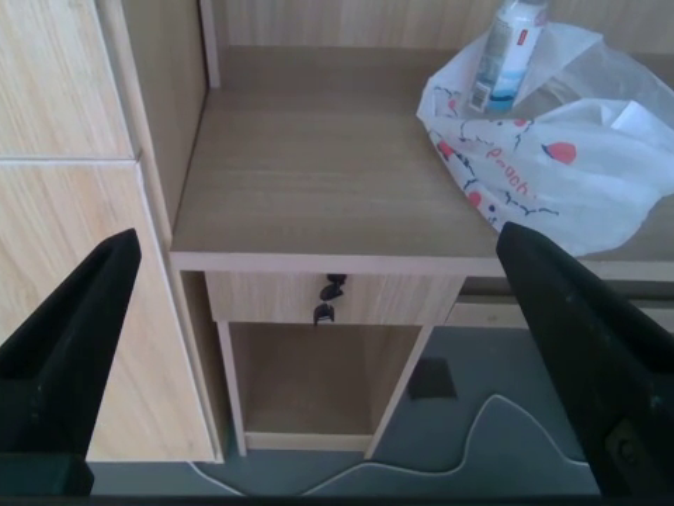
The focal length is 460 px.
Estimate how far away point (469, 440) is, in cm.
102.8
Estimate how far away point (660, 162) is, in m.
0.422
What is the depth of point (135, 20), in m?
0.330
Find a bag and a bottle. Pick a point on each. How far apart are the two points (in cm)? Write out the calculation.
Bag: pixel (567, 141), depth: about 42.2 cm
Bottle: pixel (514, 51), depth: about 49.4 cm
Gap in the image plane: about 11.8 cm
Depth gap = 49.4 - 42.2 = 7.2 cm
Total distance = sqrt(gap in the image plane^2 + depth gap^2) = sqrt(11.8^2 + 7.2^2) = 13.8 cm
